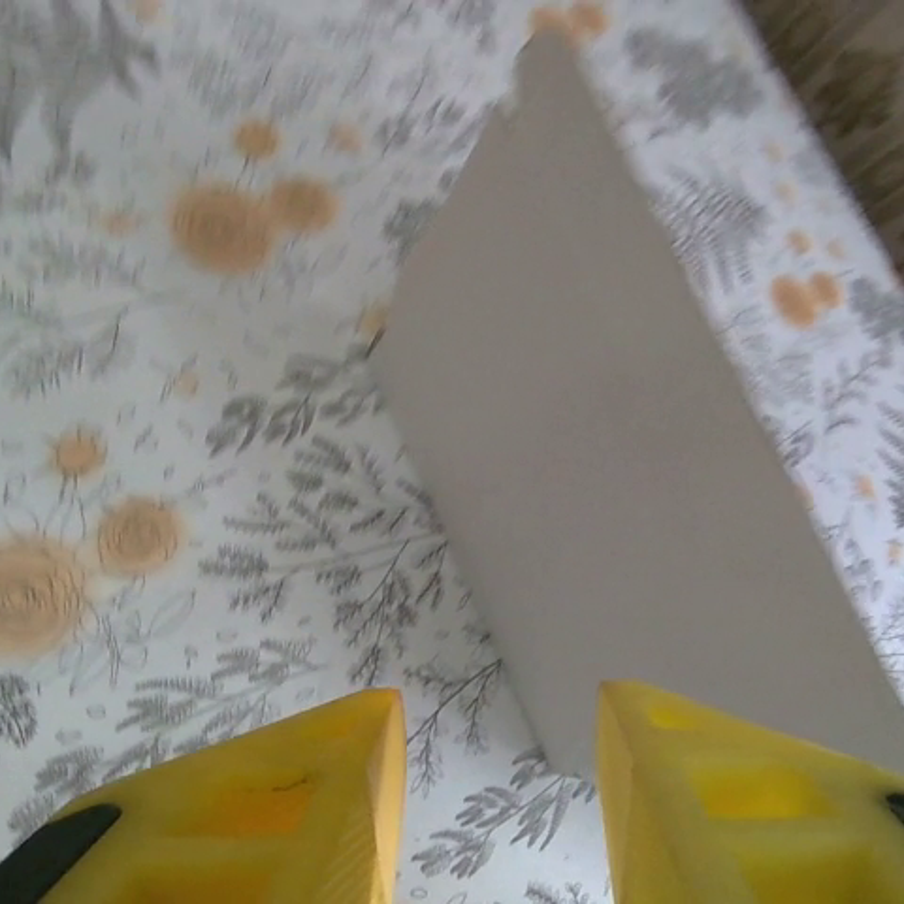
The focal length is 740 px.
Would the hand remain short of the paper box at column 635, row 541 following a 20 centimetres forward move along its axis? No
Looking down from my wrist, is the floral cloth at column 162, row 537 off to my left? Yes
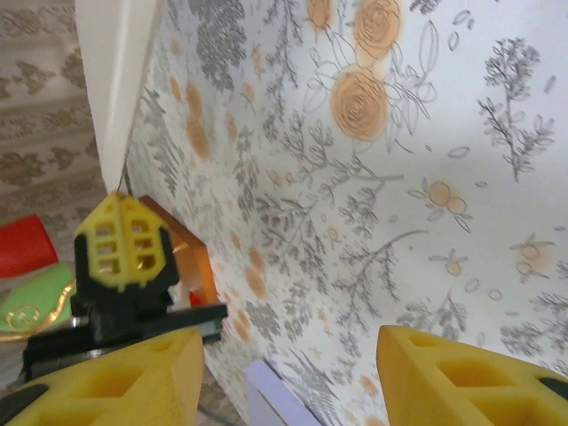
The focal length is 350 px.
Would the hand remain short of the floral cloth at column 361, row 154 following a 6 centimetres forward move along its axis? Yes
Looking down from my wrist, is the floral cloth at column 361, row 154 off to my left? No
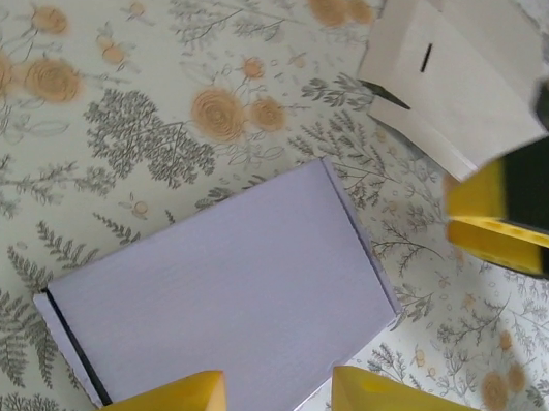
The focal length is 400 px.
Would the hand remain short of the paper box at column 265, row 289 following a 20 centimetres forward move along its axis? No
